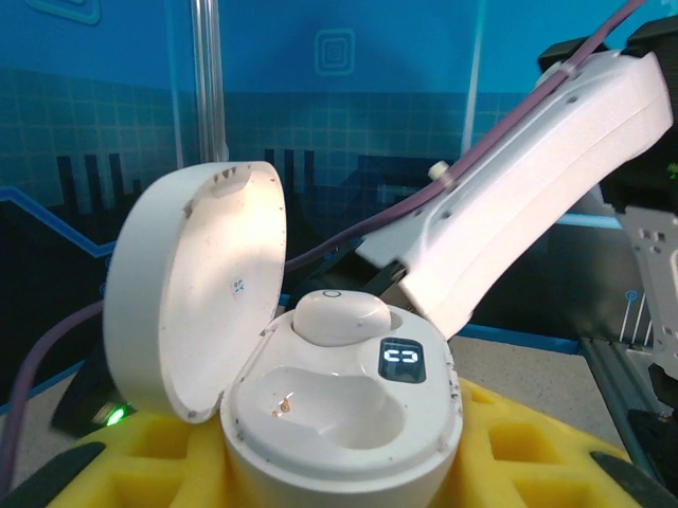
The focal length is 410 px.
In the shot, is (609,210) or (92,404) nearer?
(92,404)

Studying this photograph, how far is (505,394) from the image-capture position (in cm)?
55.3

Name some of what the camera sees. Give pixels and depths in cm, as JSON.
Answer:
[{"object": "white charging case", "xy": [350, 423], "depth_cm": 6.3}, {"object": "lid", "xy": [195, 292], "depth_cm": 7.3}]

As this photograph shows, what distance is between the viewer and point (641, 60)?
0.205 meters

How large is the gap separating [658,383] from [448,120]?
487mm

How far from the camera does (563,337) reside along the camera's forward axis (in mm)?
728

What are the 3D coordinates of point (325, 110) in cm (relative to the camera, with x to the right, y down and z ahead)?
(-2.5, -26.6, 76.8)

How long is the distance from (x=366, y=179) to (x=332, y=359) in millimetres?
722

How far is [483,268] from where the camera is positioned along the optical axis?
206 mm

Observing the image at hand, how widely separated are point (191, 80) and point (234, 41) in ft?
0.369

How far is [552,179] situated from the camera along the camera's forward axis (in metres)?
0.210

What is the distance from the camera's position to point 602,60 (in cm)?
22.6

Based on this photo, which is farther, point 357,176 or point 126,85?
point 357,176

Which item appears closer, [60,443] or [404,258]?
[404,258]

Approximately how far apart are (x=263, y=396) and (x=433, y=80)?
72.5 centimetres

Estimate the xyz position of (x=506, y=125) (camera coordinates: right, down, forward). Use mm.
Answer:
(94, -72, 229)

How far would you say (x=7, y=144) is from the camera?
0.505m

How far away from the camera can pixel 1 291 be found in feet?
1.693
